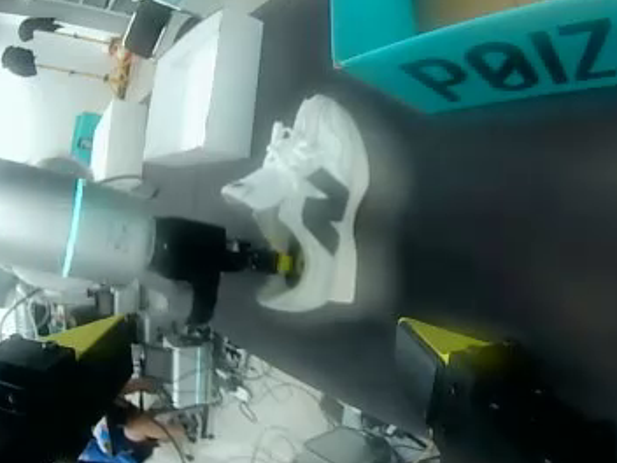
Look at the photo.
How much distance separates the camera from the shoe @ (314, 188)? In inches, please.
17.8
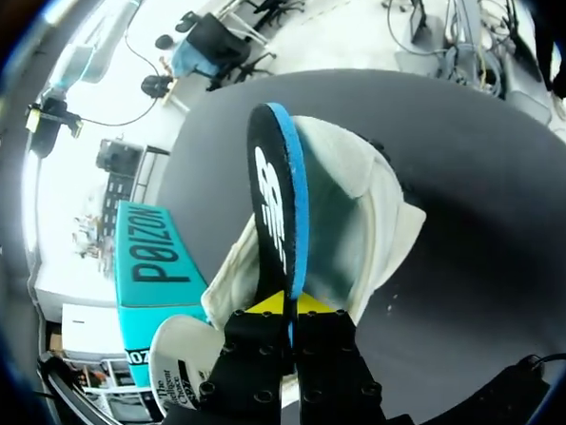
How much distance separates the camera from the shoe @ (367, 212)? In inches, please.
3.5
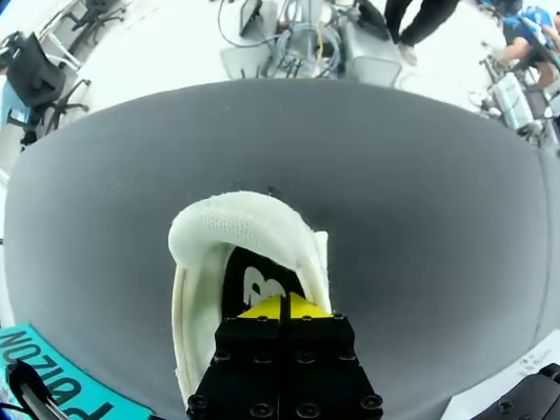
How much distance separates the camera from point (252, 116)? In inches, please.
7.5
